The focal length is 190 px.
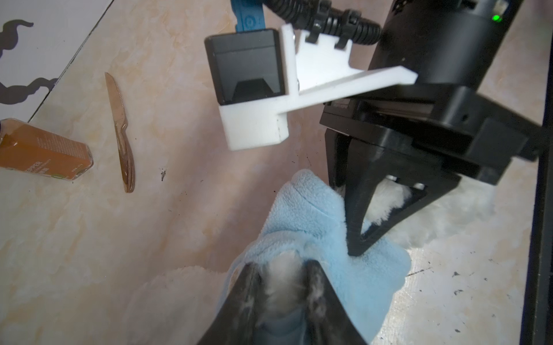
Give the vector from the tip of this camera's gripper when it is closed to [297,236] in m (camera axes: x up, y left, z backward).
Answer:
(0.017, -0.010, -0.004)

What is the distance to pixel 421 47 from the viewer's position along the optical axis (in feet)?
0.304

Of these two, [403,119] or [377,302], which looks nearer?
[403,119]

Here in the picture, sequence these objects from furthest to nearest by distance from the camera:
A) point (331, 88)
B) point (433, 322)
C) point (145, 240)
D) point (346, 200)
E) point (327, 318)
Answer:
point (145, 240) > point (433, 322) > point (346, 200) > point (331, 88) > point (327, 318)

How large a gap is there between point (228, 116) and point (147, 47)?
1.221 feet

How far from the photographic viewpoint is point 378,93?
0.100 meters

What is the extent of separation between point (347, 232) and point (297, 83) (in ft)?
0.301

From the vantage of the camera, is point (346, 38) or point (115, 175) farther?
point (115, 175)

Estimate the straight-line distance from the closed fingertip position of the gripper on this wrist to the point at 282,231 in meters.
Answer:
0.019

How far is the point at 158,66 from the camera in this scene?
0.323 meters

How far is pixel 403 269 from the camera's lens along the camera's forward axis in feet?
0.444

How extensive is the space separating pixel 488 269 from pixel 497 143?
0.627 feet

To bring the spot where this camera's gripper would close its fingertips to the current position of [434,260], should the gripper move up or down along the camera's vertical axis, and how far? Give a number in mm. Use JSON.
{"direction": "down", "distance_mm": 41}

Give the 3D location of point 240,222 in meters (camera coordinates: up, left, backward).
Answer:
(-0.067, 0.047, -0.235)

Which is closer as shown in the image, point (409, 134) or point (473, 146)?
point (473, 146)

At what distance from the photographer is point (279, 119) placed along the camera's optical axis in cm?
8.9

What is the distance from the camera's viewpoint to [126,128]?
0.980 feet

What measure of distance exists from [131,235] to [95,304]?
0.081 meters

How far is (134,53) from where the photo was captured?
0.340m

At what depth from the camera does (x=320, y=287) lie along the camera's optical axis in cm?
7.5

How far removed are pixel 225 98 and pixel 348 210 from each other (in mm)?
91

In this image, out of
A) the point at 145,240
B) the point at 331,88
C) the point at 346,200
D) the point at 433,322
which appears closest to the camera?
the point at 331,88

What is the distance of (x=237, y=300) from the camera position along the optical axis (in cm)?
6.9

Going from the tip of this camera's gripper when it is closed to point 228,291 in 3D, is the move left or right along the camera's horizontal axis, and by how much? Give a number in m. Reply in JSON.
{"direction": "left", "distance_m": 0.029}

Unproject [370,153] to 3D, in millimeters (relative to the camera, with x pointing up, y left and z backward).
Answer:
(5, -46, -97)

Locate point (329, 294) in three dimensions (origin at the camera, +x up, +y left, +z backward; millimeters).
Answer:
(-45, -18, -71)

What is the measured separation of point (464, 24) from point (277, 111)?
0.090 meters
